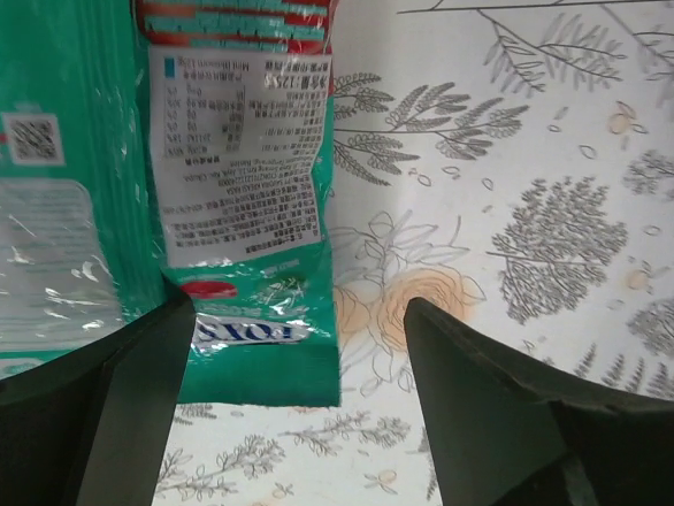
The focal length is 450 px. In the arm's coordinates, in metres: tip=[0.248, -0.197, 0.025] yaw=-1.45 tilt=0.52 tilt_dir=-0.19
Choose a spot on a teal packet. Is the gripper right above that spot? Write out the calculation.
Teal packet: at (235, 53)
Where the gripper would land: (297, 308)
Error right in the picture: about -0.017 m
Error up in the picture: about 0.077 m
Picture right, in the arm's axes = (cos(yaw), sin(yaw)) = (cos(-1.45), sin(-1.45)) = (0.121, -0.993)
Picture up, in the arm's axes = (-sin(yaw), cos(yaw)) = (0.993, 0.121)
Move = error right * picture right + error up * picture up = -0.017 * (0.121, -0.993) + 0.077 * (0.993, 0.121) = (0.074, 0.026) m
Goal = tip + move = (0.248, -0.197) + (0.074, 0.026) = (0.322, -0.171) m
Distance to move = sqrt(0.074^2 + 0.026^2) = 0.078 m
Lined up (within 0.02 m)? 0.078 >= 0.02, so no
